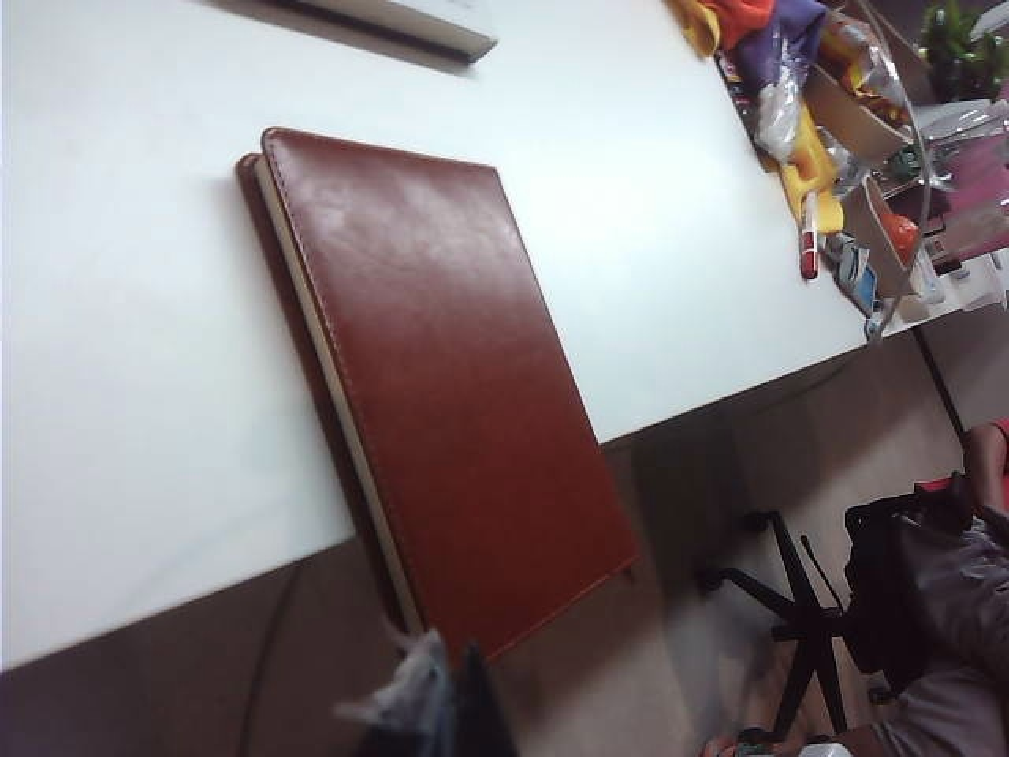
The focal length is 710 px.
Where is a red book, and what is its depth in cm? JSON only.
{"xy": [457, 395], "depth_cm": 29.8}
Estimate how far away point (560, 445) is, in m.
0.340
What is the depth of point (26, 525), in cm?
19.3
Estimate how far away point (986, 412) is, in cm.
426.2
